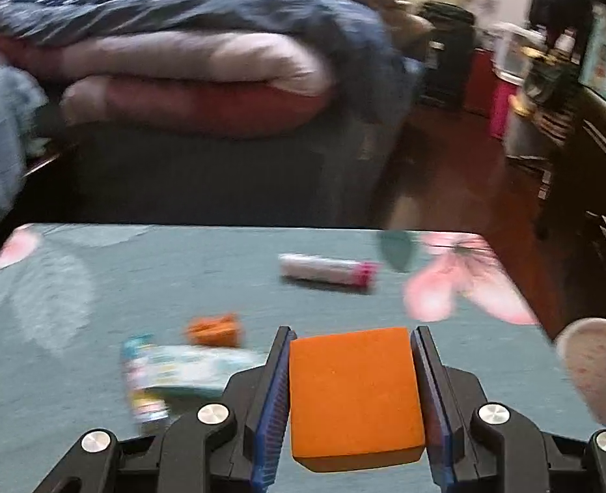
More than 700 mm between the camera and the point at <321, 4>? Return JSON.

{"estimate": false}

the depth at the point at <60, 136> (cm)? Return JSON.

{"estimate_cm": 72.5}

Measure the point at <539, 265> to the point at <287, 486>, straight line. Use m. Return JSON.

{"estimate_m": 1.372}

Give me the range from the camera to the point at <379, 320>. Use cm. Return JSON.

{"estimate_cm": 34.2}

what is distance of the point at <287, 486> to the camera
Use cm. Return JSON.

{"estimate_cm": 22.1}

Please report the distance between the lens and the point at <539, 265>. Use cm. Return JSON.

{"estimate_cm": 127.5}

